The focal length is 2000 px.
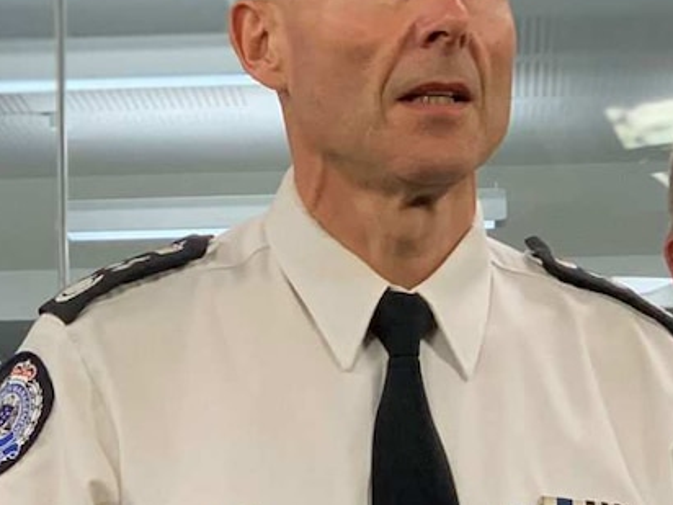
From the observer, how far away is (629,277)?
369 centimetres

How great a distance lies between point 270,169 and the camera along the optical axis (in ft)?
12.3

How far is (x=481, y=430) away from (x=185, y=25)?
2.37 metres

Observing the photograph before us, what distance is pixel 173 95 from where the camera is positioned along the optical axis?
12.5 ft

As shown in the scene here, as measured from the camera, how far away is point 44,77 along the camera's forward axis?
3.82m

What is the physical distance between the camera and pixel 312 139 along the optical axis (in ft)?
5.31

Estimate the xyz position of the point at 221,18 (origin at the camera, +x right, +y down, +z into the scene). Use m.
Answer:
(-0.22, -0.45, 3.84)

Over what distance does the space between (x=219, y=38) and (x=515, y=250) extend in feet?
7.05

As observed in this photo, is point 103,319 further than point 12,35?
No

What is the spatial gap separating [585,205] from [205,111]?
0.74 metres

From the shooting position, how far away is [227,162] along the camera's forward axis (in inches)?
148

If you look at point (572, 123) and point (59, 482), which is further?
point (572, 123)

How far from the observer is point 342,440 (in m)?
1.56

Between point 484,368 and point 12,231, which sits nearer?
point 484,368

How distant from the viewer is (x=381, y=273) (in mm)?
1625

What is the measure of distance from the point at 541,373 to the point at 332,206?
22cm

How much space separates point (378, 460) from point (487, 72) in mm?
313

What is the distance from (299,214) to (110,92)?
2.22 meters

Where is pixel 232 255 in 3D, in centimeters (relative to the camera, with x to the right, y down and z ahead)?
(-9, 0, 169)

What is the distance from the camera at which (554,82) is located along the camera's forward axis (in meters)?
3.86

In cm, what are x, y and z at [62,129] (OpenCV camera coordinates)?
(-52, -23, 378)
